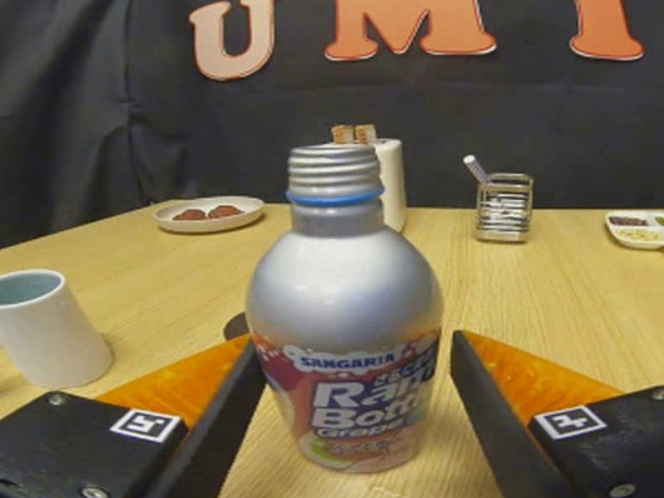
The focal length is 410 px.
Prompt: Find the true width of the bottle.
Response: about 65 millimeters

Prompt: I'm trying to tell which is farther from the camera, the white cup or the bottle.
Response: the white cup

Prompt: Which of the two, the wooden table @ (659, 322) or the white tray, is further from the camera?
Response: the white tray

